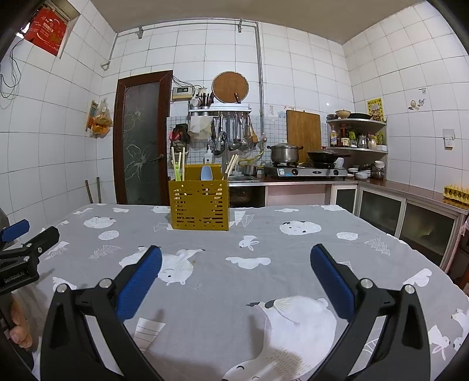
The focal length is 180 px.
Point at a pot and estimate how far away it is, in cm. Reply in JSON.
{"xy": [284, 152], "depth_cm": 142.2}
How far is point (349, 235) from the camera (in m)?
0.37
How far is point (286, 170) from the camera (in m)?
1.33
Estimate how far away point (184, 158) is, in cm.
50.6
